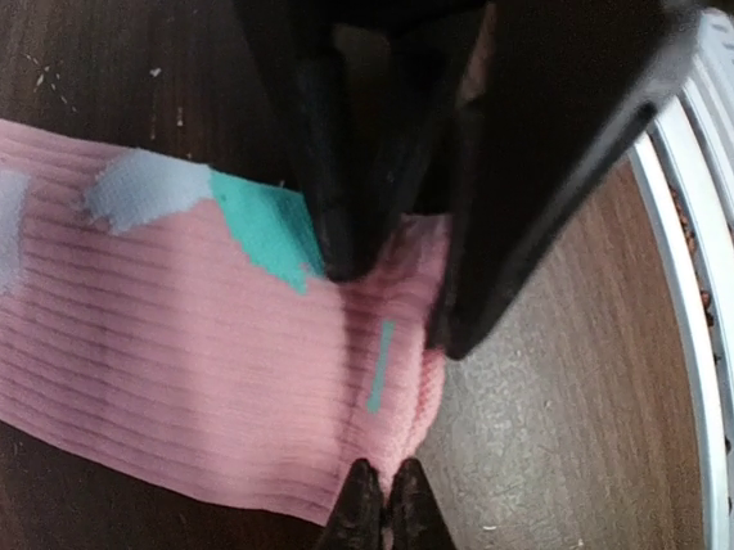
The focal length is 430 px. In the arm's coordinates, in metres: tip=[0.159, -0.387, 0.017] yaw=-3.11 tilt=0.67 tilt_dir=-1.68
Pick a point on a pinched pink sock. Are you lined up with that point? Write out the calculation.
Pinched pink sock: at (154, 325)
Spot straight below the gripper: (380, 466)
Error right in the image: about -0.060 m
Error up in the image: about 0.035 m
Image right, in the arm's axes = (cos(yaw), sin(yaw)) = (cos(-3.11), sin(-3.11)) = (-1.000, -0.032)
Image up, in the arm's axes = (-sin(yaw), cos(yaw)) = (0.032, -1.000)
Move = error right * image right + error up * image up = -0.060 * (-1.000, -0.032) + 0.035 * (0.032, -1.000) = (0.061, -0.033) m
Goal = tip + move = (0.159, -0.387) + (0.061, -0.033) = (0.220, -0.420) m
Distance to move = sqrt(0.061^2 + (-0.033)^2) = 0.069 m
Lined up (within 0.02 m)? 0.069 >= 0.02, so no
